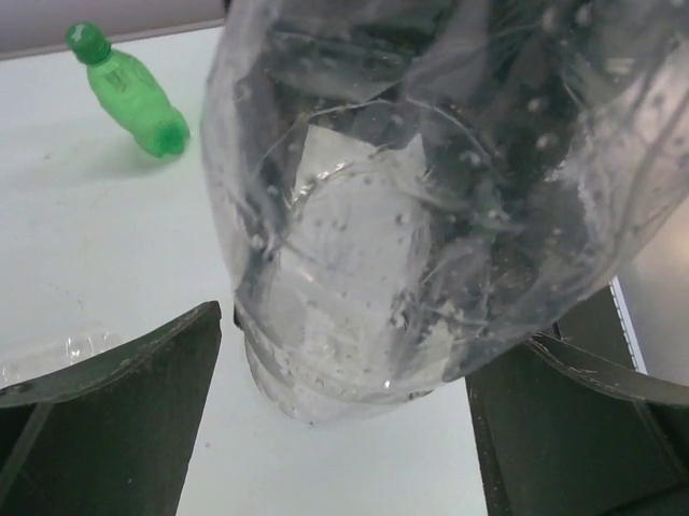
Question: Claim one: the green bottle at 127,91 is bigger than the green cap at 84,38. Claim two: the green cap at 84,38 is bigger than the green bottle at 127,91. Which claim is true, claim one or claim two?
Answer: Claim one

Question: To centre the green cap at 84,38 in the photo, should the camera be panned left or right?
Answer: Left

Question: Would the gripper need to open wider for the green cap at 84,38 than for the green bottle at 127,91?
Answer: No

